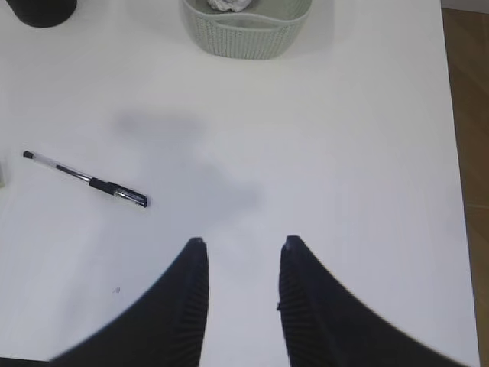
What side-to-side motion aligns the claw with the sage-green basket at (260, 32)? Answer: 0.028 metres right
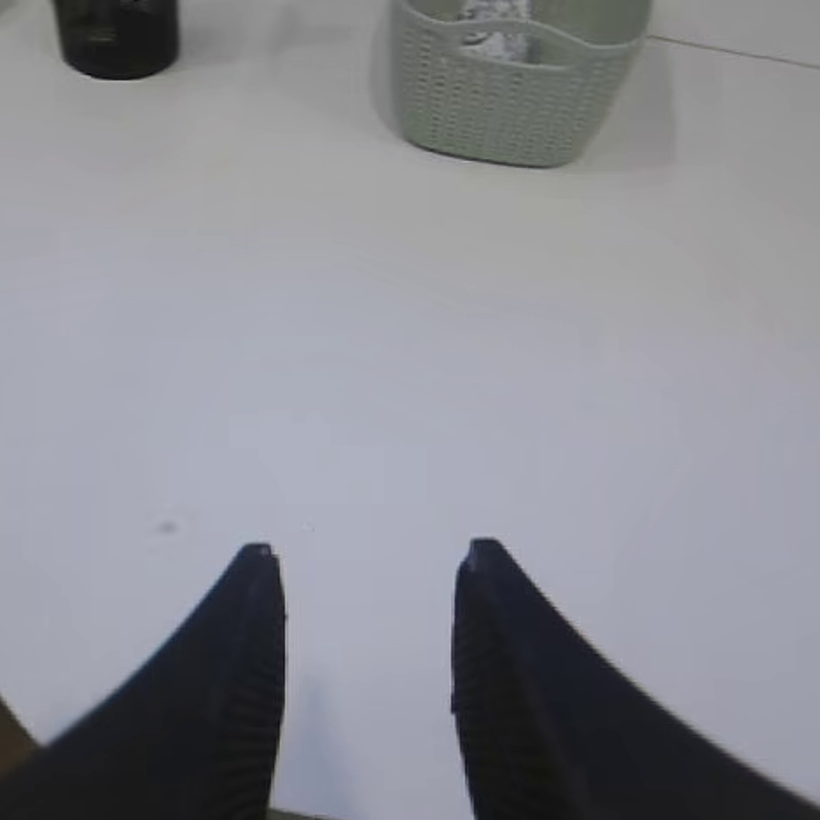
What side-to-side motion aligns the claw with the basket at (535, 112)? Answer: 0.109 metres right
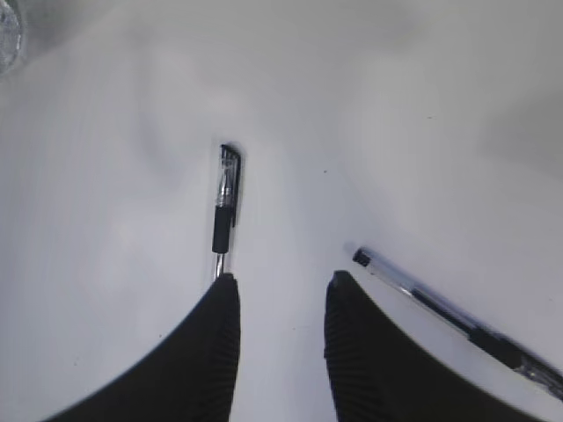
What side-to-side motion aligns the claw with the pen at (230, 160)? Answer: 0.027 metres left
